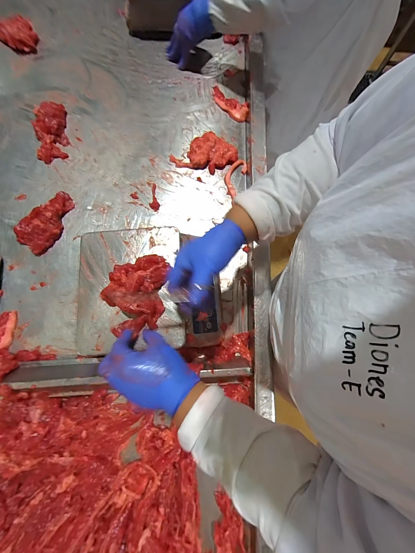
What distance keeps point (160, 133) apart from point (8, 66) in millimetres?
467

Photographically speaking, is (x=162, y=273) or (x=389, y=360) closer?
(x=389, y=360)

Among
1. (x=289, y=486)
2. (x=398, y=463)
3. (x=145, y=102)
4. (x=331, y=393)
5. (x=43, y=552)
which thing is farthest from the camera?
(x=145, y=102)

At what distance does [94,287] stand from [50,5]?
37.16 inches

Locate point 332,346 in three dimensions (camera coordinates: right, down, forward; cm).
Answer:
(10.7, 6.0, 19.8)

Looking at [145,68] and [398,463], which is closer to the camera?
[398,463]

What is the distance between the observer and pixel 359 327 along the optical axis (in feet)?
0.598

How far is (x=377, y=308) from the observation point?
173mm

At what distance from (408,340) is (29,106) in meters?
0.933

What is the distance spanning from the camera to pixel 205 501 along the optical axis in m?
0.457

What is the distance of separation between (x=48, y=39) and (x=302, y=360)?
104.6cm

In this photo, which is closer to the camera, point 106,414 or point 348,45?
point 106,414

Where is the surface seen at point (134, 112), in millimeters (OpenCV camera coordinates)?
(-203, -456, 641)

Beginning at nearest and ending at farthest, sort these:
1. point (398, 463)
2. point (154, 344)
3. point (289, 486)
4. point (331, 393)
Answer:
point (398, 463) < point (331, 393) < point (289, 486) < point (154, 344)

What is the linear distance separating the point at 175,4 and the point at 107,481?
1130 millimetres

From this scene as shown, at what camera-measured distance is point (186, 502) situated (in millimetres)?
424

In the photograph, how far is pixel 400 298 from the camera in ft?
0.529

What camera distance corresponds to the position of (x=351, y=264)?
19.8 cm

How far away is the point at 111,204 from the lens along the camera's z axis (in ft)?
1.933

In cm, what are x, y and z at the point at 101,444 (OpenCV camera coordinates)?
(-21.1, 33.5, 46.0)

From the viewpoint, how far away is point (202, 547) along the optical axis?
1.390 ft

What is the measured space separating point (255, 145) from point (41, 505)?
34.19 inches

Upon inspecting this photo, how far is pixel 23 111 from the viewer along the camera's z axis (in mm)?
620
